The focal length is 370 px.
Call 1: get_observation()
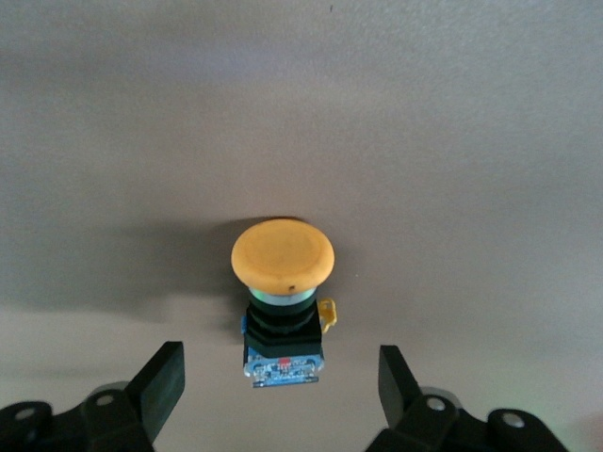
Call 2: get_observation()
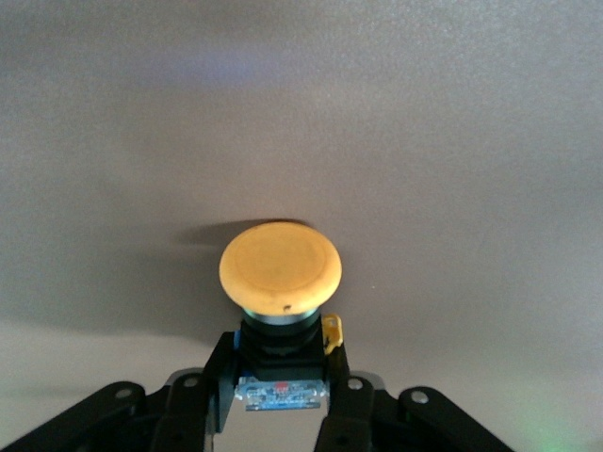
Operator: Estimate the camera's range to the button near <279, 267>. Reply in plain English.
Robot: The camera is 11.2 cm from the button near <279, 267>.
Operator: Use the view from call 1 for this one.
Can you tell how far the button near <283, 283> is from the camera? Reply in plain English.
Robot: Somewhere near 12.8 cm.
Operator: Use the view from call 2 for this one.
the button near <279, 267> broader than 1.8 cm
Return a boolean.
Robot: True
